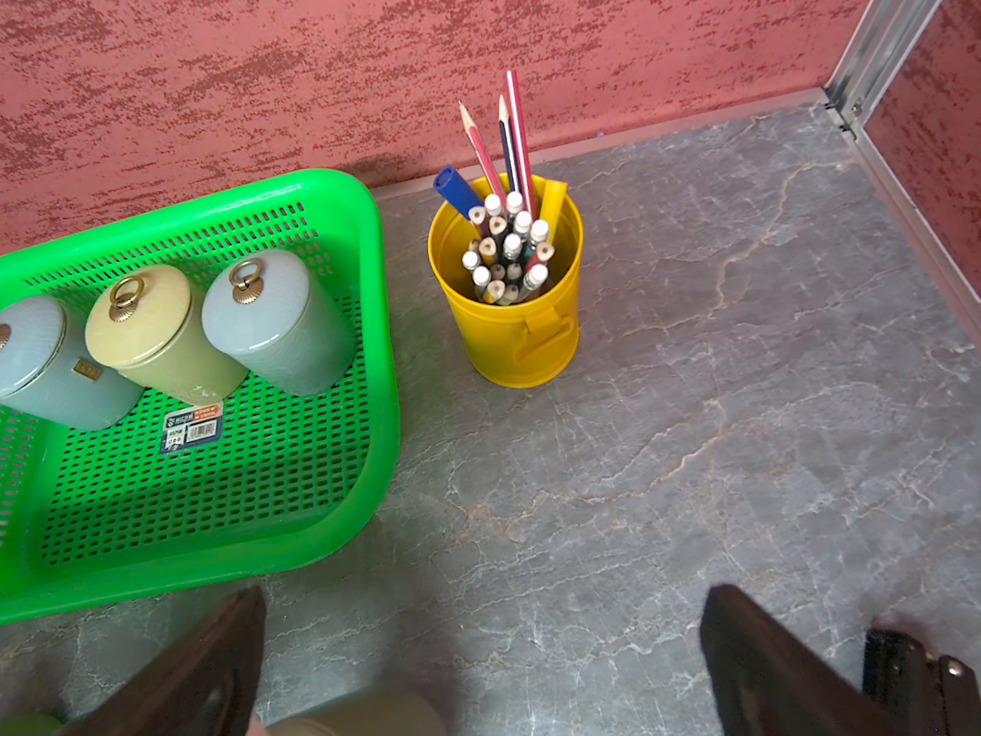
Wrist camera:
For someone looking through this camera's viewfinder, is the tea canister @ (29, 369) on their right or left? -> Left.
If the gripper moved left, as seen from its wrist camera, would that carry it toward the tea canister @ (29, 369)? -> Yes.
